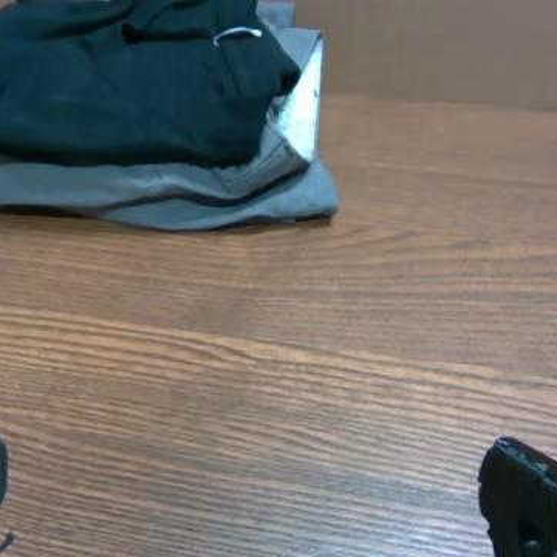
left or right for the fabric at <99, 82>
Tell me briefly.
My answer: left.
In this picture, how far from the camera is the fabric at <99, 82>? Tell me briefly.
Looks like 32.5 centimetres.
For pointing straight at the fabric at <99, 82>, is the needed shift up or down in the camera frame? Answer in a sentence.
It has to go up to point at the fabric at <99, 82>.
